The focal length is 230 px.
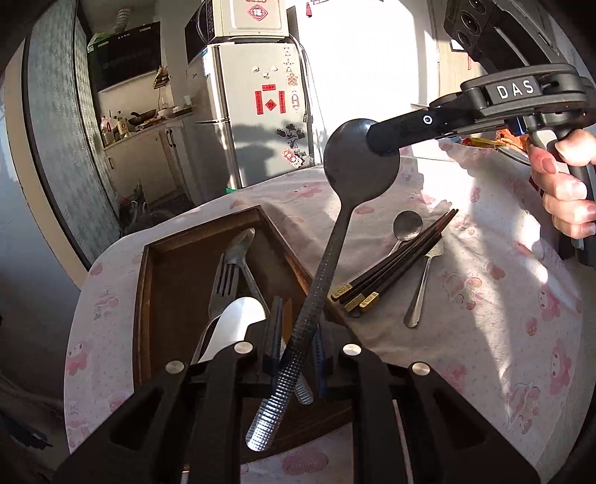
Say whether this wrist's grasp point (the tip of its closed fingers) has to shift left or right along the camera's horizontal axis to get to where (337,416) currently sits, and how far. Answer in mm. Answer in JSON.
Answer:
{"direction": "right", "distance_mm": 24}

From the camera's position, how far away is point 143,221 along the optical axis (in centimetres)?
137.8

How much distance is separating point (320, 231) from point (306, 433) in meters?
0.236

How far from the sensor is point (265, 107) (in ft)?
2.518

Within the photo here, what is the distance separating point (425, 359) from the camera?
0.485 feet

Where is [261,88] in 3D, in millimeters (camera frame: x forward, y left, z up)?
(711, 132, 602)

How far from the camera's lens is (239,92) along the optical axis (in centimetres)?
67.8

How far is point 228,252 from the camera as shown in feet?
0.737

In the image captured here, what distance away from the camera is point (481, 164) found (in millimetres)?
270

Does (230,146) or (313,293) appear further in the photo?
(230,146)

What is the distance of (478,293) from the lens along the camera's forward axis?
0.604 feet

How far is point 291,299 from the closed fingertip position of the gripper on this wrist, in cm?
7.4

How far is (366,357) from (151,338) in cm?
19.7

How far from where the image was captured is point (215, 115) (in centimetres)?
69.1

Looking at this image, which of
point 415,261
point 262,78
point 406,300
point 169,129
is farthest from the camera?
point 169,129

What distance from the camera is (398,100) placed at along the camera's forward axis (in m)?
0.851

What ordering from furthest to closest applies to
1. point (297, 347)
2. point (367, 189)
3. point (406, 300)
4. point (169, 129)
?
point (169, 129) > point (406, 300) > point (367, 189) > point (297, 347)

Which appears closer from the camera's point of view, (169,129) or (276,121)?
(276,121)

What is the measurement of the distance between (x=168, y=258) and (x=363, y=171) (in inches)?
10.12

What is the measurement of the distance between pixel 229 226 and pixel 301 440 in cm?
26.5

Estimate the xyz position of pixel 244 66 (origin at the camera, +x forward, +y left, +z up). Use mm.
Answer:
(627, 186, 654)

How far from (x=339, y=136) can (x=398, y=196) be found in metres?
0.275

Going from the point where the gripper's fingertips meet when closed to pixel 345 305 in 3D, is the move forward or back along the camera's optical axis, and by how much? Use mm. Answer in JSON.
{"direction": "forward", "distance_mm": 64}

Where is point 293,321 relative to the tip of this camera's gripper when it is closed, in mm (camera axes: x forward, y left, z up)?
(54, 2, -28)

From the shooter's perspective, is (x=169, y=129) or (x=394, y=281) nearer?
(x=394, y=281)

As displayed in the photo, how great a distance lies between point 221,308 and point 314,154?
3.190 ft

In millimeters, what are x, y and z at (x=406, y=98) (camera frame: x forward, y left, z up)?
(884, -561, 751)
